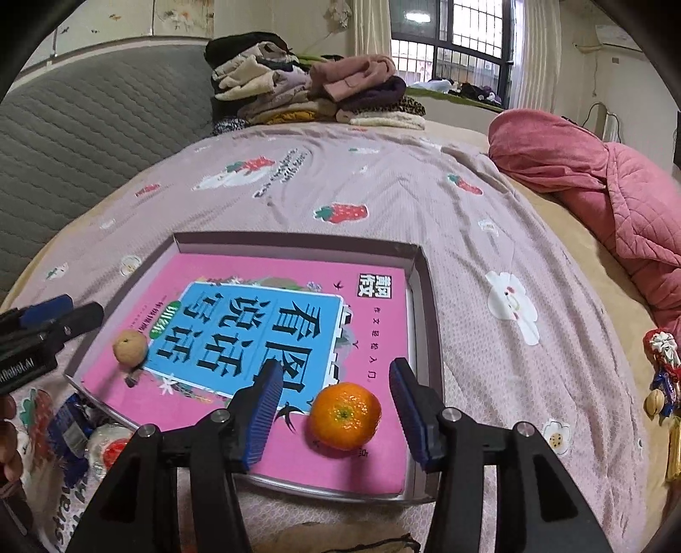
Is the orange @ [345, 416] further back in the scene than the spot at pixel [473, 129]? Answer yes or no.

No.

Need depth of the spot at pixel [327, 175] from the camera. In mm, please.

447mm.

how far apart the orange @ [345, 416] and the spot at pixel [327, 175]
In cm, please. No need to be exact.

43cm.

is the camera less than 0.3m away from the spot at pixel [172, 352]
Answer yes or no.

Yes.

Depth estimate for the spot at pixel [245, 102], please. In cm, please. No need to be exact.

93cm.

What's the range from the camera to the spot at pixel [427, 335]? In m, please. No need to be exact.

0.19m.

